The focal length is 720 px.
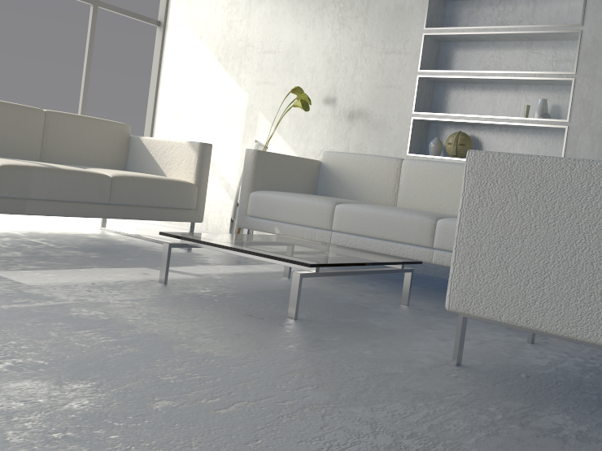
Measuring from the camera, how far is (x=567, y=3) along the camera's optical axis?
3963 millimetres

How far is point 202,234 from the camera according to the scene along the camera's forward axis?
289 cm

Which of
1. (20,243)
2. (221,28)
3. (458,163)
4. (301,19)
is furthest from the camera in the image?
(221,28)

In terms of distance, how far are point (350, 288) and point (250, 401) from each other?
6.02 ft

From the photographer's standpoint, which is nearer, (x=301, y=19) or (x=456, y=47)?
(x=456, y=47)

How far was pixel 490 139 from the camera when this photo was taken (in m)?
4.22

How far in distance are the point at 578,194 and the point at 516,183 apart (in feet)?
0.52

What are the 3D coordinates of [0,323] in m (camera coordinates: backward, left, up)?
(-1.83, 0.75, -0.25)

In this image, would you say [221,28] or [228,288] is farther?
[221,28]

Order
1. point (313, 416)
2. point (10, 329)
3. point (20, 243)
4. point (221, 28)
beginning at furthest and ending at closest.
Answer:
1. point (221, 28)
2. point (20, 243)
3. point (10, 329)
4. point (313, 416)

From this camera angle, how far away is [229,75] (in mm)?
5218

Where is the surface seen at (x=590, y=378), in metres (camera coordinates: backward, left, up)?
(-2.05, -0.82, -0.44)

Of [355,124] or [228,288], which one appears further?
[355,124]

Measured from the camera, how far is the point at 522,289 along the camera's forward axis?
1.81 meters

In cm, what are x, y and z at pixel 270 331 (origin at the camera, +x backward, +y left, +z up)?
(-213, 9, -31)

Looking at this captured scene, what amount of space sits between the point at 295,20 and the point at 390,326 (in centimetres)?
298

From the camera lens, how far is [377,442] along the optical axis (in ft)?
4.31

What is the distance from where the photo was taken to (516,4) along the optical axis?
414 centimetres

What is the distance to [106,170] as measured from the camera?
12.0ft

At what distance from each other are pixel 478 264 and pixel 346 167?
2447mm

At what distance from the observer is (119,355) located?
5.51 ft

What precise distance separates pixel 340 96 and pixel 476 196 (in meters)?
2.83

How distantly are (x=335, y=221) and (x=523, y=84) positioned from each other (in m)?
1.45
